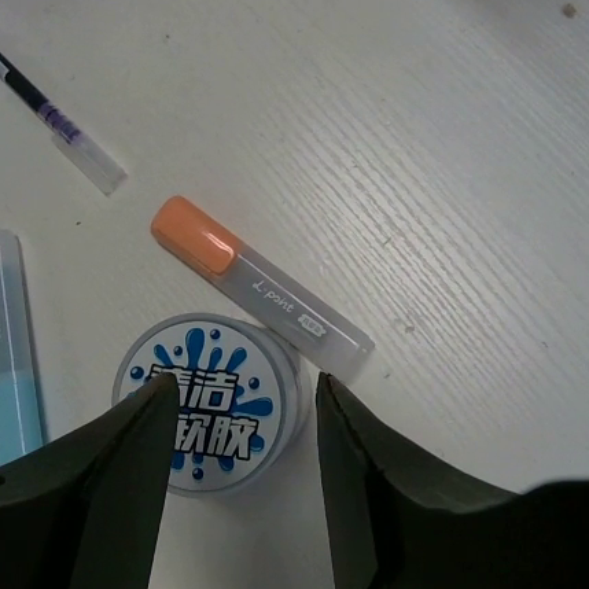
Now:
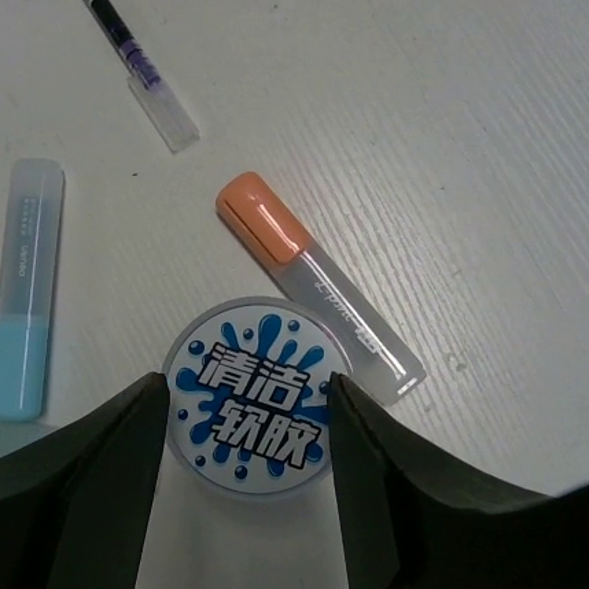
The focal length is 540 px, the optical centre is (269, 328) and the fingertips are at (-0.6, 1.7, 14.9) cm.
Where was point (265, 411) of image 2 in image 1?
[207, 415]
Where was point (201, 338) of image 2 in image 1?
[139, 363]
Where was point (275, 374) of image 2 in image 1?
[208, 380]
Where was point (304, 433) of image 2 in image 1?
[244, 427]
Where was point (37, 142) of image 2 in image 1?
out of view
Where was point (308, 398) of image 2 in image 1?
[241, 396]
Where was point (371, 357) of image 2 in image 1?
[320, 340]
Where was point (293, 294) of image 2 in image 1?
[236, 298]
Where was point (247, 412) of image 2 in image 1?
[192, 419]
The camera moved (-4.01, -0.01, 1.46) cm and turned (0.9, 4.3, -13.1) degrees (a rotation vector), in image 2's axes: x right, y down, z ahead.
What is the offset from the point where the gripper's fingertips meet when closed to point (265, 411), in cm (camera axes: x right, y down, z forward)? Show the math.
Match in image 1: (207, 415)
Lens distortion: small
Without the rotation = (207, 415) rotated by (-0.9, -4.3, 13.1) degrees = (146, 404)
Shift in x = 146 - 265 = -119 px
Pixels from centre = 146 - 269 = -123 px
Depth = (focal length · move right - pixels from centre · move ahead) / shift = (540 · (-4.01) - (-123) · 1.46) / (-119) = (-2165.4 - (-179.58)) / (-119) = -1985.82 / (-119) = 16.7 cm
Right of the camera = (x - centre x) · depth / focal length = (265 - 269) · 16.7 / 540 = -0.1 cm
Down from the camera = (y - centre y) · depth / focal length = (411 - 328) · 16.7 / 540 = 2.6 cm
From the fingertips = (right, down, depth) - fingertips = (-0.1, 2.6, 16.7) - (-0.6, 1.7, 14.9) = (0.5, 0.9, 1.8) cm
Between the fingers? no
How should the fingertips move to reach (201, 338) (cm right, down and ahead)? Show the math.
Match in image 1: (139, 363)
Lens distortion: small
Without the rotation = (139, 363) rotated by (-0.9, -4.3, 13.1) degrees = (90, 337)
Shift in x = 90 - 201 = -111 px
Pixels from centre = 90 - 269 = -179 px
Depth = (focal length · move right - pixels from centre · move ahead) / shift = (540 · (-4.01) - (-179) · 1.46) / (-111) = (-2165.4 - (-261.34)) / (-111) = -1904.06 / (-111) = 17.2 cm
Right of the camera = (x - centre x) · depth / focal length = (201 - 269) · 17.2 / 540 = -2.2 cm
Down from the camera = (y - centre y) · depth / focal length = (338 - 328) · 17.2 / 540 = 0.3 cm
From the fingertips = (right, down, depth) - fingertips = (-2.2, 0.3, 17.2) - (-0.6, 1.7, 14.9) = (-1.6, -1.4, 2.3) cm
Between the fingers? no
